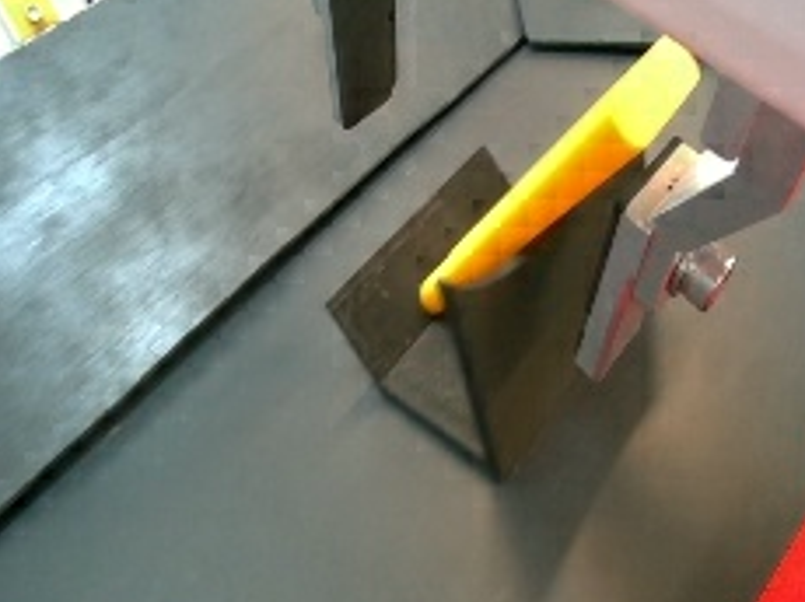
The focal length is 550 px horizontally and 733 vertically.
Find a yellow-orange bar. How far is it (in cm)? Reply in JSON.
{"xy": [631, 113], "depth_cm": 15.2}
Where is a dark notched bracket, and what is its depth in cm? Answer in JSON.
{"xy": [488, 376], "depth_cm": 19.9}
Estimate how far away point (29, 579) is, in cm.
27.2
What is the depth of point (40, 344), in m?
0.326
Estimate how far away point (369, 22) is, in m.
0.157
